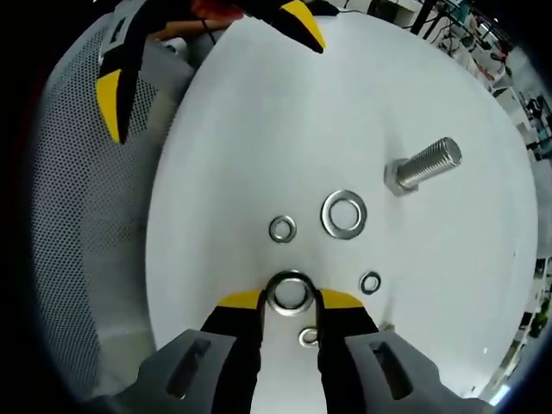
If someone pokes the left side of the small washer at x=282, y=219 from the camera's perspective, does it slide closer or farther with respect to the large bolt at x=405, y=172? Closer.
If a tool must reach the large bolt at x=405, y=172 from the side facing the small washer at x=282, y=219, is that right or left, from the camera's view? Left.
